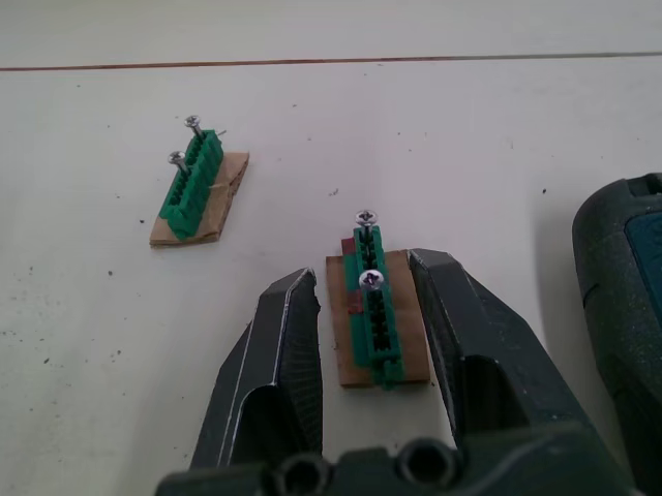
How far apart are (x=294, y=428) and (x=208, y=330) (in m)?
0.058

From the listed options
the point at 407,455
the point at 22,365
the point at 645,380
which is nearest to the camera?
the point at 407,455

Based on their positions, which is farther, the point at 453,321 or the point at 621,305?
the point at 621,305

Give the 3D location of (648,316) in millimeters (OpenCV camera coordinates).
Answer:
(68, 15, 86)

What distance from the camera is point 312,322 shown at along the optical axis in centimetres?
9.3

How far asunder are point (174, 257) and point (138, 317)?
2.2cm

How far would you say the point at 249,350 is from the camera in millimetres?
70

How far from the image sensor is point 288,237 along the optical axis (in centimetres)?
13.6

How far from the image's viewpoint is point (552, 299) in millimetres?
118

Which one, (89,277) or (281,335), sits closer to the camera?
(281,335)

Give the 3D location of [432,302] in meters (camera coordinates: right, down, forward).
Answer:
(0.019, 0.011, 0.076)

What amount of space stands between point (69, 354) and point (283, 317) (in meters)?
0.079

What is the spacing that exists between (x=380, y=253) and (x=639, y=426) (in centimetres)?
6.7

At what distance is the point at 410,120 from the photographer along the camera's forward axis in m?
0.170

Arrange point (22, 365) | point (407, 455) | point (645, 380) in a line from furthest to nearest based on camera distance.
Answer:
point (22, 365) > point (645, 380) > point (407, 455)

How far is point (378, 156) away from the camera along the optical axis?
0.516 feet

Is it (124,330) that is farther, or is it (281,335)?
(124,330)

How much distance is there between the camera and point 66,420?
0.104m

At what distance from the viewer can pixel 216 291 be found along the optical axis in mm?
125

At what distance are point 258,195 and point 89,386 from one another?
0.079 meters

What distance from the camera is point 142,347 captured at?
0.115 meters

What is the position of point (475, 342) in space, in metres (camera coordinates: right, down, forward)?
(0.023, 0.016, 0.064)

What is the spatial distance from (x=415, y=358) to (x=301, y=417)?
46 mm
